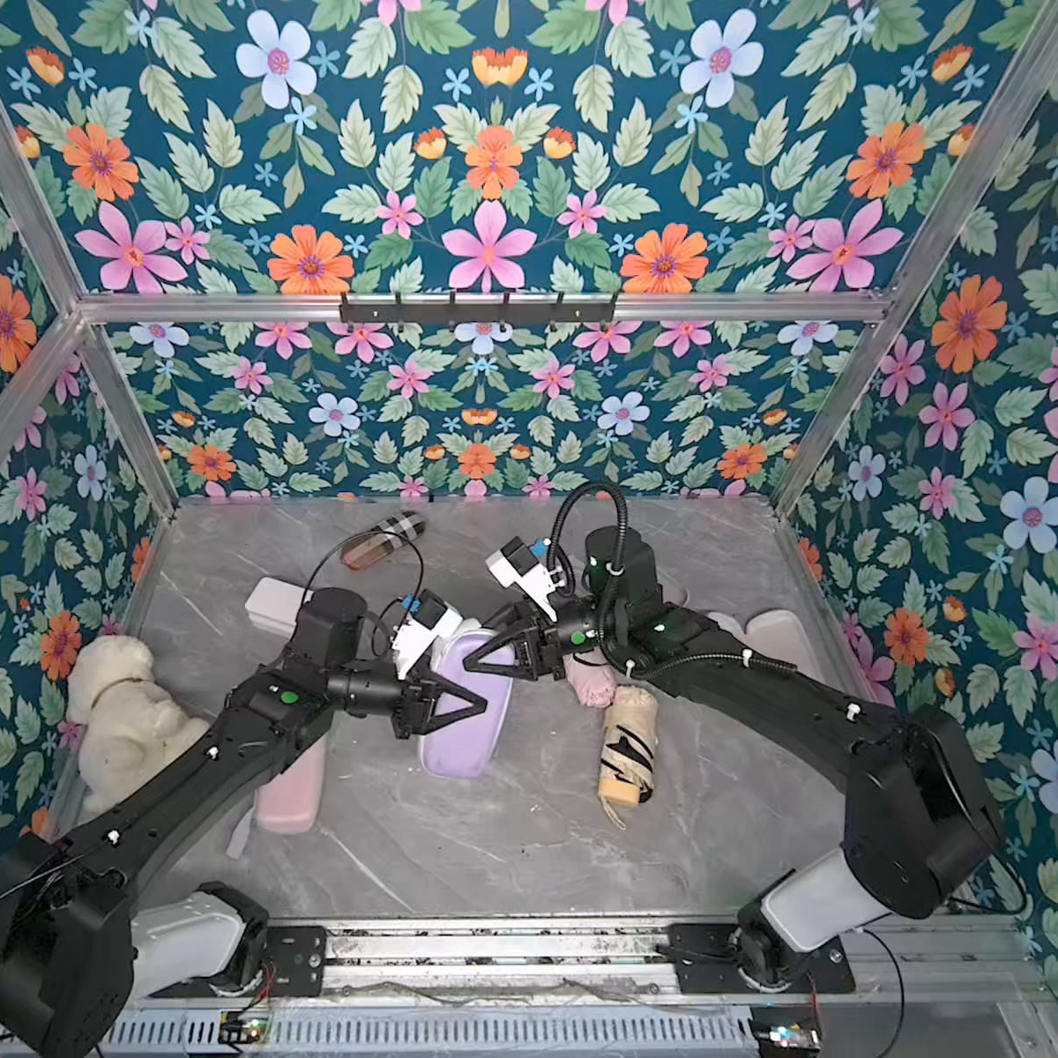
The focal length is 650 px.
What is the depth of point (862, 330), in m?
0.99
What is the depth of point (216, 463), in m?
1.20
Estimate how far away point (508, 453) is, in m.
1.19
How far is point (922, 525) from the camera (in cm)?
92.5
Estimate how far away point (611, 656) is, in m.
0.66
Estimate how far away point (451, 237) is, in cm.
88.7
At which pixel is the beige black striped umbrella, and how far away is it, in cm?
(633, 713), 91.2 cm
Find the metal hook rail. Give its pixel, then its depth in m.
(397, 313), 0.936 m
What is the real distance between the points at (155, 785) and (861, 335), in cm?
112.9
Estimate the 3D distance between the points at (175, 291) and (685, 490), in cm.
95.3
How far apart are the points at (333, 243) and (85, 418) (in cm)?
48.1
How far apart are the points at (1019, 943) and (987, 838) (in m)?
0.51
